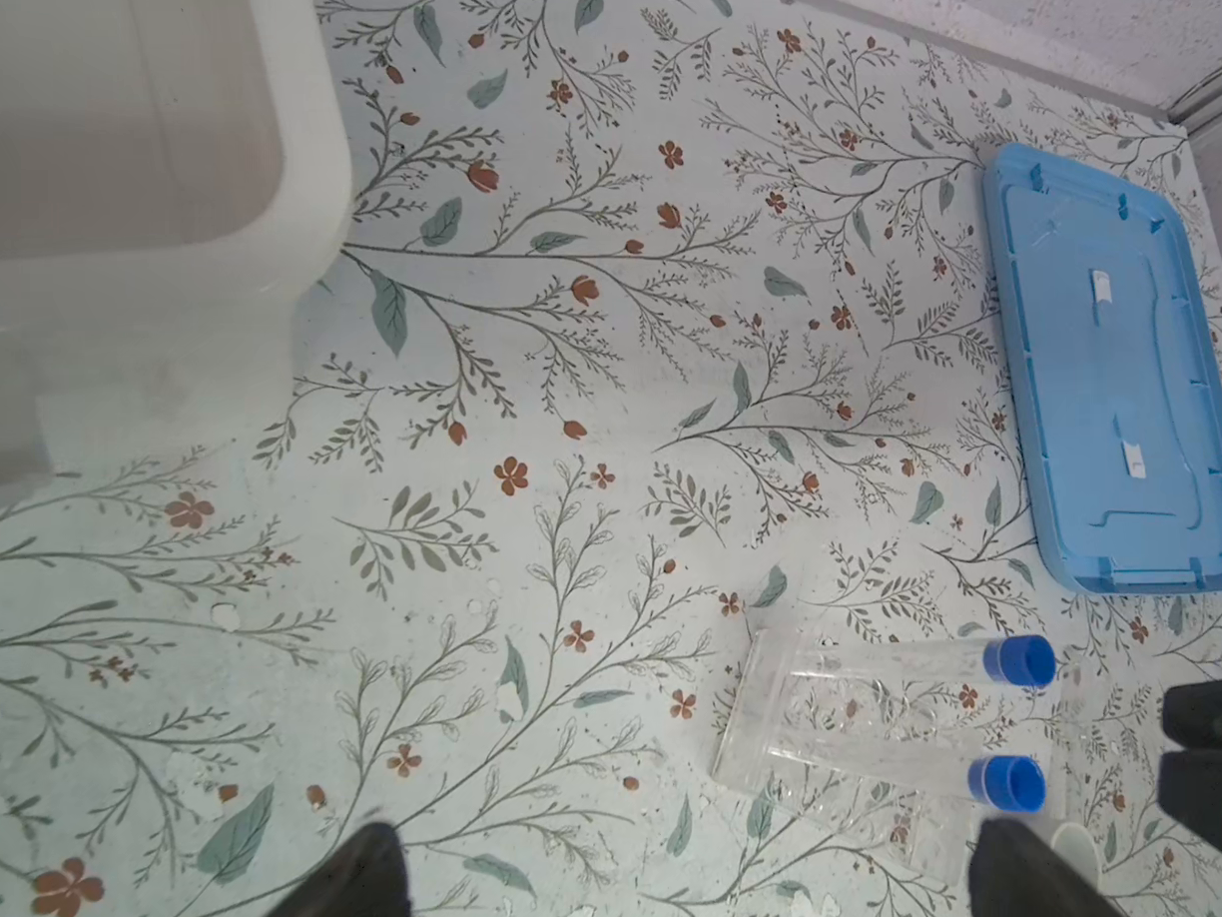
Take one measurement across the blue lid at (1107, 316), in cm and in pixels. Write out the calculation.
Actual size: about 33.8 cm
Opposite edges: (1081, 164), (1155, 592)
Apparent size = sqrt((1155 - 1081)^2 + (592 - 164)^2) = 434 px
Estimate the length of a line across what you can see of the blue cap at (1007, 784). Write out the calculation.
Actual size: about 2.3 cm
Opposite edges: (968, 784), (1045, 784)
Apparent size = 1045 - 968 = 77 px
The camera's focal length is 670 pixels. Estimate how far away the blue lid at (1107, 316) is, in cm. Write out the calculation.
Distance = focal length * actual size / apparent size = 670 * 33.8 / 434 = 52.2 cm
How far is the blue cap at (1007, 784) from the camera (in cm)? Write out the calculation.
Distance = focal length * actual size / apparent size = 670 * 2.3 / 77 = 20.0 cm
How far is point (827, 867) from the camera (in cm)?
35.2
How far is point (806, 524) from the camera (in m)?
0.392
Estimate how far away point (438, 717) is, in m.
0.291
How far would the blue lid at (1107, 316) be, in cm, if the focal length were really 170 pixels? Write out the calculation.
Distance = focal length * actual size / apparent size = 170 * 33.8 / 434 = 13.2 cm
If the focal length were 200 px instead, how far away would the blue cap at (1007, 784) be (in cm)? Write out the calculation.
Distance = focal length * actual size / apparent size = 200 * 2.3 / 77 = 6.0 cm
